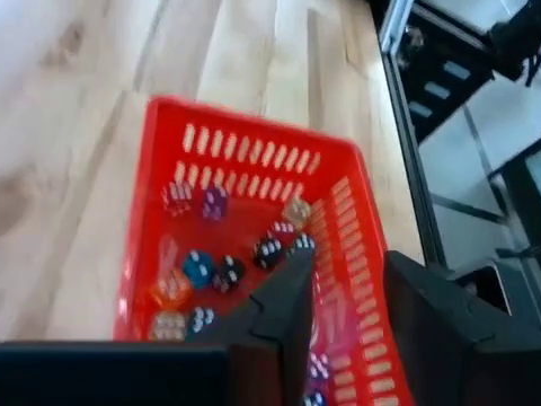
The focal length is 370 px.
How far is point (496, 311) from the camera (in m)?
0.067
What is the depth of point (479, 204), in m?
2.034
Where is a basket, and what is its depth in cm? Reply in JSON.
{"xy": [272, 161], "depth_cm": 20.6}
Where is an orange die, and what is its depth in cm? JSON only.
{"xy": [171, 291], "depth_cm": 16.4}
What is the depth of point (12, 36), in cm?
21.5
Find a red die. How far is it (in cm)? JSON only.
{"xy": [282, 231], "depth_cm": 20.9}
